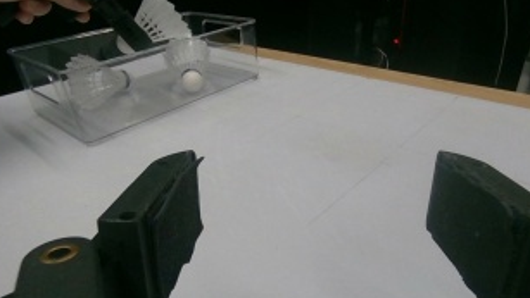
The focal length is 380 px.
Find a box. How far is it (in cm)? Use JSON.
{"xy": [57, 111], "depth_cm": 38.9}
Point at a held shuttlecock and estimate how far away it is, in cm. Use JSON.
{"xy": [157, 11], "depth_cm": 43.3}
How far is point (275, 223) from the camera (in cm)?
25.8
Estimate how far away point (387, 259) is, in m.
0.223
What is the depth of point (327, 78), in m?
0.504
